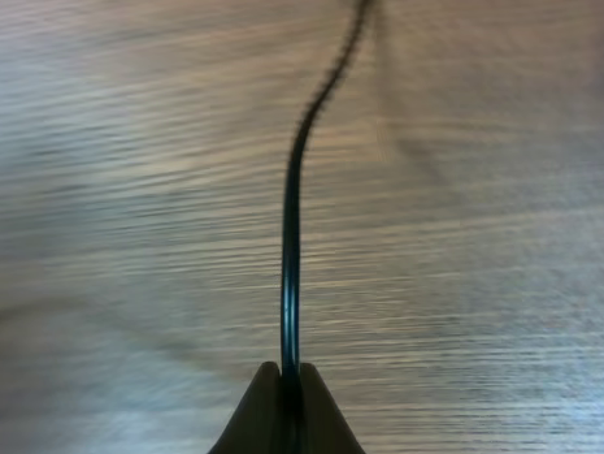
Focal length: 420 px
Query: What's the z-distance of the spot at (x=368, y=340) from the camera? Give it in millimetres. Roughly is fine. Leave out the unit.
Result: 152
Query: What depth does the camera see the spot at (x=478, y=195) at? Give it in millimetres. Roughly is fine. Leave out the unit.
Result: 144
Query: How distant is the spot at (x=368, y=340) from the spot at (x=533, y=112)? Give it in millimetres. Roughly is fine. Leave out the unit.
Result: 95
Query: From the camera, how far is the spot at (x=533, y=112)? Give it in millimetres. Roughly is fine. Leave out the unit.
Result: 139
Query: Depth to the spot at (x=366, y=63), please. Give it in millimetres. Roughly is fine. Leave out the unit.
Result: 140
Query: what depth is the spot at (x=192, y=211) at
Give it in millimetres. Roughly is fine. Leave out the unit.
Result: 149
Query: Estimate the true distance between the spot at (x=192, y=211) and the spot at (x=366, y=63). Give it in millimetres. Roughly is fine. Leave out the unit.
Result: 78
Query: Please tell me the depth of the spot at (x=583, y=115) as seen from the camera. Give it in millimetres. Roughly is fine. Leave out the unit.
Result: 139
